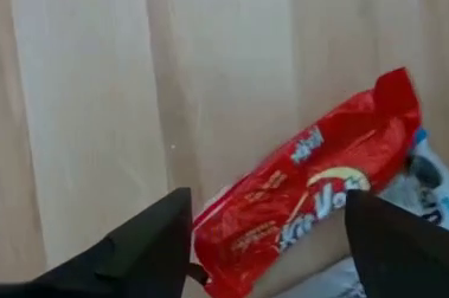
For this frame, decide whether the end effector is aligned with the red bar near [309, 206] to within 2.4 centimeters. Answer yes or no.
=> yes
